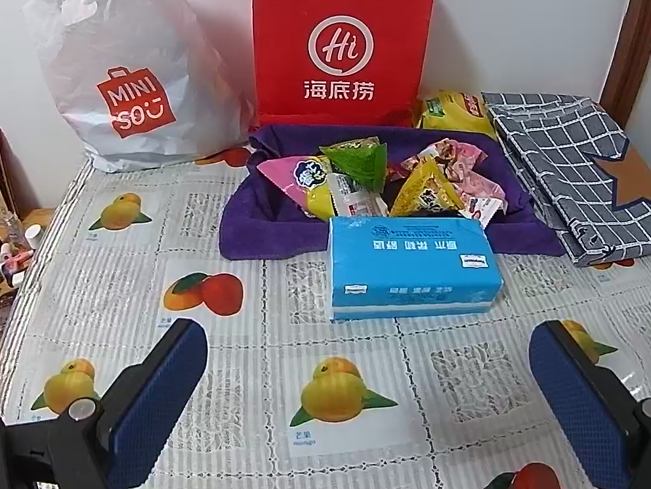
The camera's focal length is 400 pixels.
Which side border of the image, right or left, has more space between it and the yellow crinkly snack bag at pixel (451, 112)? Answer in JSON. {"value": "left"}
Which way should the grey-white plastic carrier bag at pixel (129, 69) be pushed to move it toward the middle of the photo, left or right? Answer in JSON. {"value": "right"}
